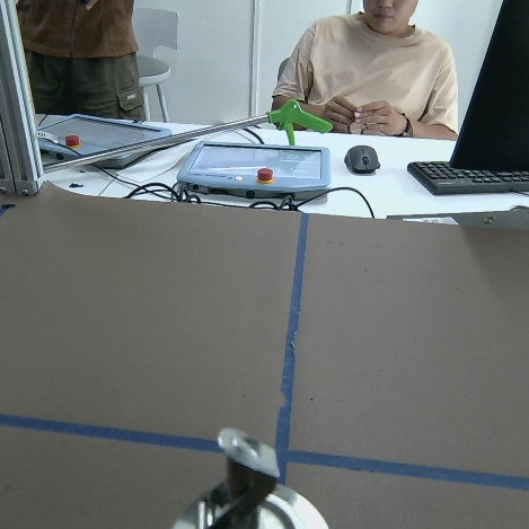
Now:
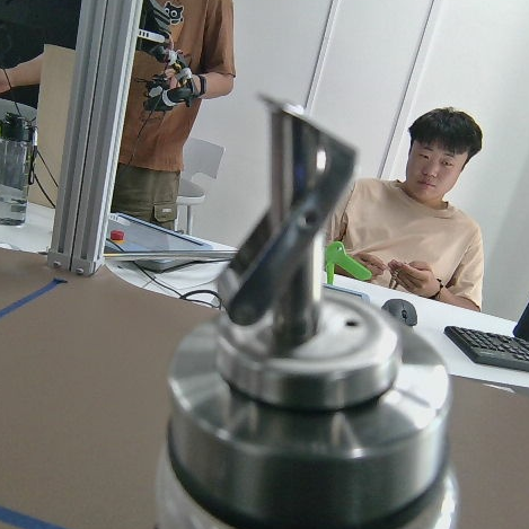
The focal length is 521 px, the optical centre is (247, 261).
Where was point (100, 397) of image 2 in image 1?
[49, 307]
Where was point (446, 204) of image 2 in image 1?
[412, 29]
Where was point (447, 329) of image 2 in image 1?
[409, 166]
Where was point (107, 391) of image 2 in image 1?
[55, 301]
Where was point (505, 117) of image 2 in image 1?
out of view
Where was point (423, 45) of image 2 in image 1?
out of view
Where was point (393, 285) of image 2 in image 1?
[361, 129]
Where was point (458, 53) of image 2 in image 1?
out of view
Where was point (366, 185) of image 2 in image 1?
[327, 25]
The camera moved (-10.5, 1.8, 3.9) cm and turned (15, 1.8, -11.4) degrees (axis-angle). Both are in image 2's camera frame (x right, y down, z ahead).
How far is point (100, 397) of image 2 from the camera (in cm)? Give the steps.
In image 1: (49, 307)
Lens distortion: small
Without the rotation = (49, 307) rotated by (-15, -1.8, 11.4) degrees = (0, 406)
Parallax in x = 0 - 100 = -100 px
Pixels from centre = 0 - 247 = -247 px
Depth = (focal length * move right - pixels from centre * move ahead) / parallax = (521 * (-10.5) - (-247) * 3.9) / (-100) = (-5470.5 - (-963.3)) / (-100) = -4507.2 / (-100) = 45.1 cm
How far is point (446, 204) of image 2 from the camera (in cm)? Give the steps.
In image 1: (412, 29)
Lens distortion: small
Without the rotation = (412, 29) rotated by (-15, -1.8, 11.4) degrees = (410, 211)
Parallax in x = 410 - 446 = -36 px
Pixels from centre = 410 - 247 = 163 px
Depth = (focal length * move right - pixels from centre * move ahead) / parallax = (521 * (-10.5) - 163 * 3.9) / (-36) = (-5470.5 - 635.7) / (-36) = -6106.2 / (-36) = 169.6 cm
